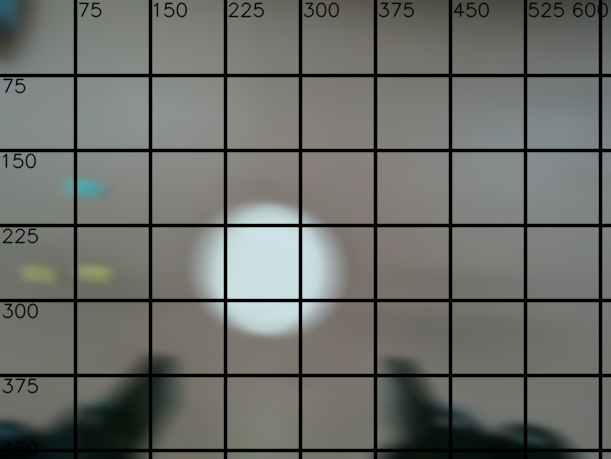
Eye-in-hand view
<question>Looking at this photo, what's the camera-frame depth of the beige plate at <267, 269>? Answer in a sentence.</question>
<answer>The camera is separated from the beige plate at <267, 269> by 22.2 inches.</answer>
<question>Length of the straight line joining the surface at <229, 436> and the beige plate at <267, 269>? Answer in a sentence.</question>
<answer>The surface at <229, 436> and the beige plate at <267, 269> sit about 11.7 inches from each other.</answer>
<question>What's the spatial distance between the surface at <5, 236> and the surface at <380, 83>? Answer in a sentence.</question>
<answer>The distance separating the surface at <5, 236> and the surface at <380, 83> is roughly 24.3 inches.</answer>
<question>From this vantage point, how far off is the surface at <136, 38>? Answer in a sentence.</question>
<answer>The range from the camera to the surface at <136, 38> is 20.7 inches.</answer>
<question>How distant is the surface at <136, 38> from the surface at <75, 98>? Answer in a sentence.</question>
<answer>Taking depth into account, the surface at <75, 98> and the surface at <136, 38> are 5.0 inches apart.</answer>
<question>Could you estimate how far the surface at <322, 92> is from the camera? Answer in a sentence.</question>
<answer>From the lens, the surface at <322, 92> is about 21.0 inches away.</answer>
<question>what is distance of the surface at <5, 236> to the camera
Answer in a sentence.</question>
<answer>The distance from the camera to the surface at <5, 236> is 22.4 inches.</answer>
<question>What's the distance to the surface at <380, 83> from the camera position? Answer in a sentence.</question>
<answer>The camera is separated from the surface at <380, 83> by 20.8 inches.</answer>
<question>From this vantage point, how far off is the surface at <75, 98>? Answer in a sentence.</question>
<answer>The depth of the surface at <75, 98> is 21.2 inches.</answer>
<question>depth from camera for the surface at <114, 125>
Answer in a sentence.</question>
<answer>The range from the camera to the surface at <114, 125> is 21.4 inches.</answer>
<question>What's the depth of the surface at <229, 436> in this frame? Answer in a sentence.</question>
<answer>Looking through the camera, the surface at <229, 436> is about 24.1 inches away.</answer>
